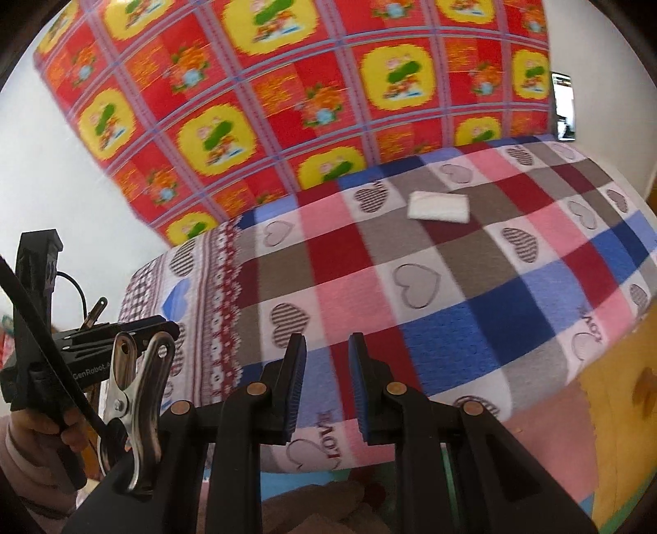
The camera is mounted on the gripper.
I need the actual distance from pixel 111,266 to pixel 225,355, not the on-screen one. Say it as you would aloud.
Forty-eight centimetres.

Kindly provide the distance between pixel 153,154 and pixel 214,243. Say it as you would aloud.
Nineteen centimetres.

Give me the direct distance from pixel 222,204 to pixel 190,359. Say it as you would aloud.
Twenty-seven centimetres.

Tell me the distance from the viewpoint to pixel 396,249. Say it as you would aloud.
Twenty-nine centimetres.

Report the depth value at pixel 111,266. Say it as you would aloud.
Forty-seven centimetres.

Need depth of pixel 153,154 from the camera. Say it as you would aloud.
Thirty centimetres.

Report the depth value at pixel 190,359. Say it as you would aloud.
Thirty centimetres.

